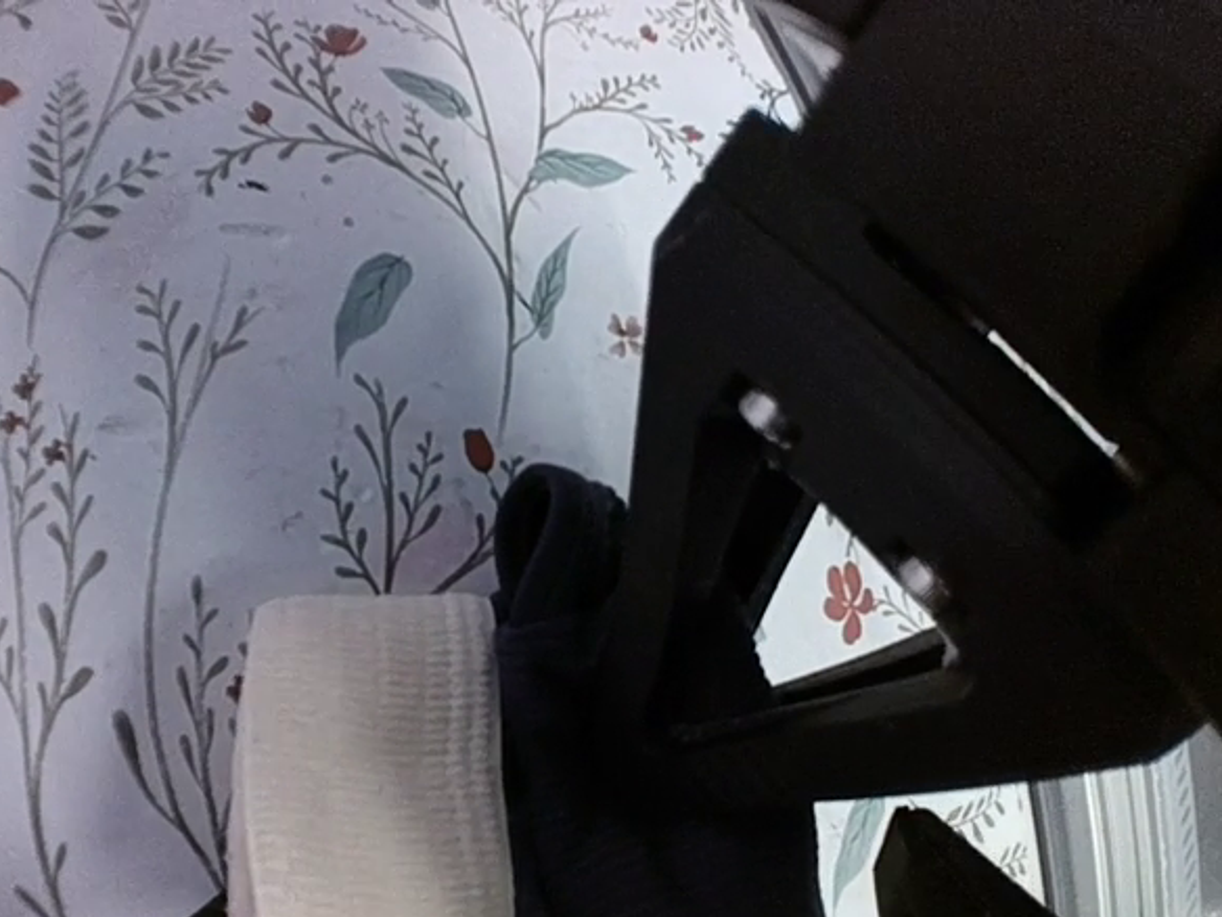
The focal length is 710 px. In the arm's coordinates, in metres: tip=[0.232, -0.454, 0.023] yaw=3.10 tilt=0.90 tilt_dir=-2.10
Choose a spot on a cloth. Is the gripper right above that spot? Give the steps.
Cloth: pixel (683, 901)
Going straight down, the gripper lands at: (626, 853)
Gap right in the picture ~ 0.000 m
Gap up in the picture ~ -0.005 m
Picture right, in the arm's axes = (cos(yaw), sin(yaw)) = (cos(3.10), sin(3.10)) = (-0.999, 0.042)
Picture up, in the arm's axes = (-sin(yaw), cos(yaw)) = (-0.042, -0.999)
Move = gap right * picture right + gap up * picture up = 0.000 * (-0.999, 0.042) + (-0.005) * (-0.042, -0.999) = (0.000, 0.005) m
Goal = tip + move = (0.232, -0.454) + (0.000, 0.005) = (0.232, -0.449) m
Length of the move = sqrt(0.000**2 + 0.005**2) = 0.005 m
Lined up (within 0.02 m)? 0.005 < 0.02, so yes
